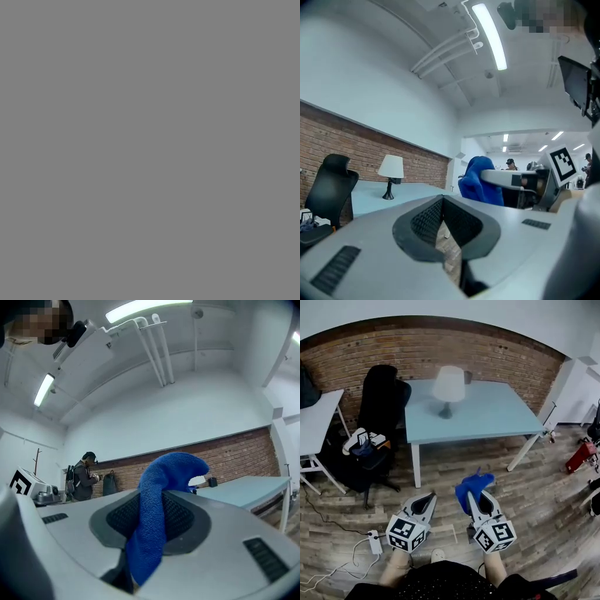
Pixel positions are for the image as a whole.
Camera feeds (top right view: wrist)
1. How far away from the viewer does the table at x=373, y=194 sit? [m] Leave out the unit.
0.57
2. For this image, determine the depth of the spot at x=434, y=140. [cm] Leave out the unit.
189
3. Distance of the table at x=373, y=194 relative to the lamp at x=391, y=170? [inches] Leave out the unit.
13
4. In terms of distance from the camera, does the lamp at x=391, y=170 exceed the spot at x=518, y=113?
no
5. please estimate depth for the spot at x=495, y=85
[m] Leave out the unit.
1.94
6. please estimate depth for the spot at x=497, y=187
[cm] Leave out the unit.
16
